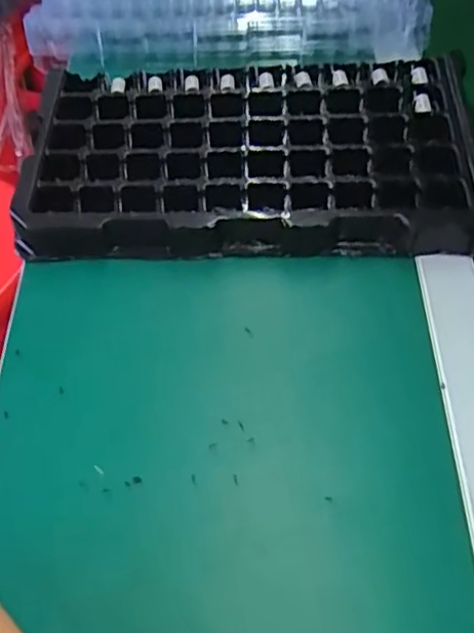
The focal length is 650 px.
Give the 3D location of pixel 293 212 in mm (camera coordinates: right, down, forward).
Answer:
(41, -75, 488)

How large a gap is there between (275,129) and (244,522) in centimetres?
31.7

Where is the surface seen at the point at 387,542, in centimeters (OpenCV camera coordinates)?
(8.7, 13.1, 37.3)

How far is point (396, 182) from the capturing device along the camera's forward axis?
0.511 meters

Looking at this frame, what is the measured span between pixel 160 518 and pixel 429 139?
35.6cm

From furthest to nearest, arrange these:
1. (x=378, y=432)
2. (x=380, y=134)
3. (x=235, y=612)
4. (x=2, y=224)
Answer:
(x=2, y=224) → (x=380, y=134) → (x=378, y=432) → (x=235, y=612)

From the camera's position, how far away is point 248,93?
57.4cm

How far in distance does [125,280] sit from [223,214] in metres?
0.087

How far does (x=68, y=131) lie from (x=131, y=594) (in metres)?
0.368

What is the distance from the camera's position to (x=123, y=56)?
640 millimetres

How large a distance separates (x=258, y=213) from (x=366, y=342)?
124 mm

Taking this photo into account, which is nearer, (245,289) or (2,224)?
(245,289)

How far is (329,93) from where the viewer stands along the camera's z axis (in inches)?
22.45

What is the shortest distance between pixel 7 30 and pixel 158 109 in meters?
0.682

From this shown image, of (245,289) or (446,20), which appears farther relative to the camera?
(446,20)

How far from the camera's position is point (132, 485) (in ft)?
1.293

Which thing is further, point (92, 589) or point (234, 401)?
point (234, 401)

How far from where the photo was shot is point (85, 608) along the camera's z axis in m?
0.363

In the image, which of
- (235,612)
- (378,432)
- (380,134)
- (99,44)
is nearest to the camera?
(235,612)

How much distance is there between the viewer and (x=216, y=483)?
395mm

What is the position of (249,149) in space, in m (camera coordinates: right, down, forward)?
(0.010, -0.131, 0.532)

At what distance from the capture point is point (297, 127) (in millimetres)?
545

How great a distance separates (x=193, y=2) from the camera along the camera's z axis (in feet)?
2.113
